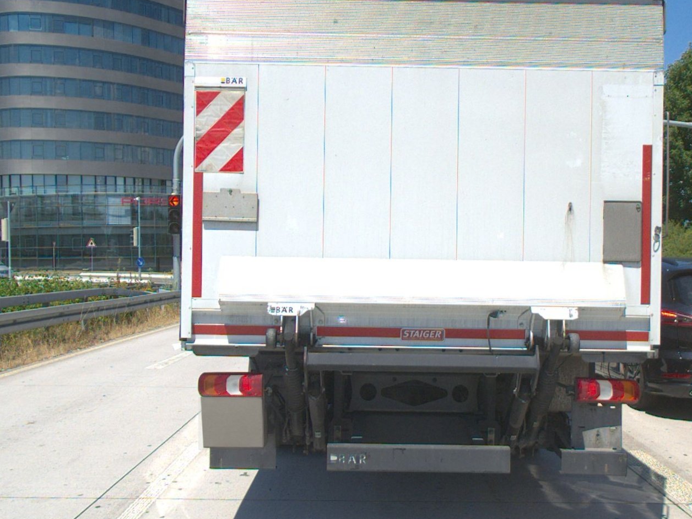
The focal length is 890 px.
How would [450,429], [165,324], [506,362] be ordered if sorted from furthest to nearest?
1. [165,324]
2. [506,362]
3. [450,429]

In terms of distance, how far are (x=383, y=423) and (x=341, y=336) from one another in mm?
800

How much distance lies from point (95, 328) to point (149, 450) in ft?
38.0

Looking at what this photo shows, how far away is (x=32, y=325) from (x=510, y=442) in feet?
37.6

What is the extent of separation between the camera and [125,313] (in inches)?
809

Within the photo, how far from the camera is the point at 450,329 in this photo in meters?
4.42

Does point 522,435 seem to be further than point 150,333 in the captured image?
No

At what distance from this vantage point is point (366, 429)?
498 centimetres

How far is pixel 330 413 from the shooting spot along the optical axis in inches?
190

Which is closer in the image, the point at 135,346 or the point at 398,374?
the point at 398,374

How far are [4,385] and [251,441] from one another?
7017 millimetres

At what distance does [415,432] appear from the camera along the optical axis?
5.23 metres

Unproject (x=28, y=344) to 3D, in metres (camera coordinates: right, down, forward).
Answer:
(-5.13, 1.32, 14.62)

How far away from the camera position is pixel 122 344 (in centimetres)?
1660

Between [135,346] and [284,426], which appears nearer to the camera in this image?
[284,426]

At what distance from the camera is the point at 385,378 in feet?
16.6

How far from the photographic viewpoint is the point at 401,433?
17.2ft

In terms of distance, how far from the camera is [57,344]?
15549 millimetres

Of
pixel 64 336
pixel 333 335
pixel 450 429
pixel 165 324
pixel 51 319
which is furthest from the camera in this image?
pixel 165 324

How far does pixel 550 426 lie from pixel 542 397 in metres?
0.68

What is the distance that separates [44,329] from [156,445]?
9176mm

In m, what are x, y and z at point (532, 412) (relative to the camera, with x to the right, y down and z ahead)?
(1.05, 0.82, 4.98)

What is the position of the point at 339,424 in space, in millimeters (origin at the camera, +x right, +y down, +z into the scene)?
(-36, 893, 5058)
